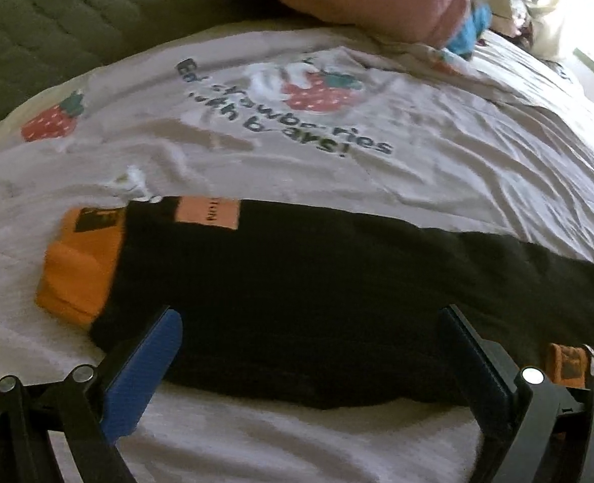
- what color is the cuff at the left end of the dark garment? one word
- Orange
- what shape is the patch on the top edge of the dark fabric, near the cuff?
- roughly rectangular
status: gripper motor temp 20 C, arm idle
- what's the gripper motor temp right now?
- The gripper motor is at 20 C.
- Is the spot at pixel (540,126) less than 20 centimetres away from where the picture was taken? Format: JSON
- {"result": false}
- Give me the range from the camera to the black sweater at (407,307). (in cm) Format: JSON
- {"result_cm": 18.0}
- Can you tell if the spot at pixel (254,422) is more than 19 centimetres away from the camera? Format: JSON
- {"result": false}
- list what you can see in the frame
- A dark garment with an orange cuff, a light sheet with strawberry prints and text, a pinkish bundle at the top, a dark green quilted surface and two gripper fingers.
